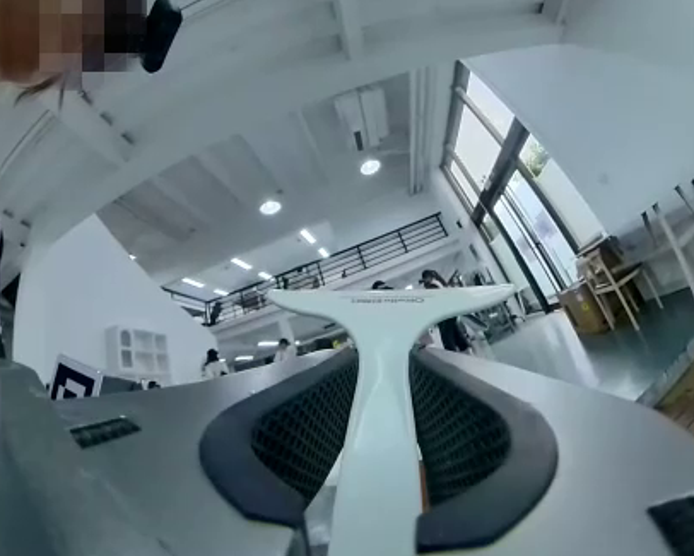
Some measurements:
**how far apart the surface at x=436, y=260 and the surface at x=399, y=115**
around 3.85 m

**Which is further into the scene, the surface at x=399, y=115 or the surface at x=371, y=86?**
the surface at x=399, y=115

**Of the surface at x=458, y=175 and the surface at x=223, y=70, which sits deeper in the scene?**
the surface at x=458, y=175

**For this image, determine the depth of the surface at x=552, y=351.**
around 2.10 m

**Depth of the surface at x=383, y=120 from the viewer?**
around 4.83 m

